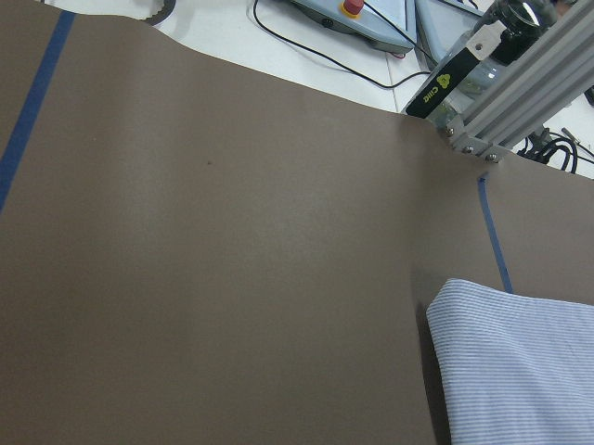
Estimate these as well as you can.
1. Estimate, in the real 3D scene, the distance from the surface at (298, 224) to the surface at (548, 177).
Close to 35.0 cm.
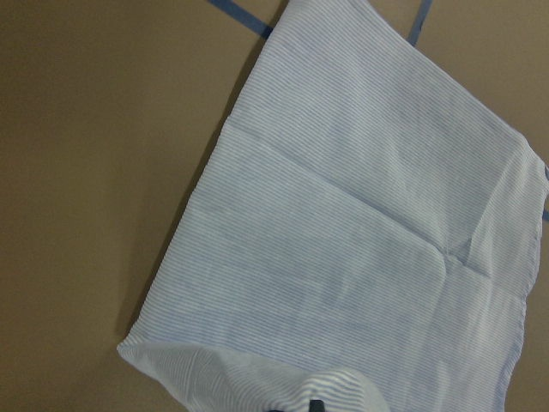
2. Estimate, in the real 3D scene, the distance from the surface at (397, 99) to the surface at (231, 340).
Close to 24.1 cm.
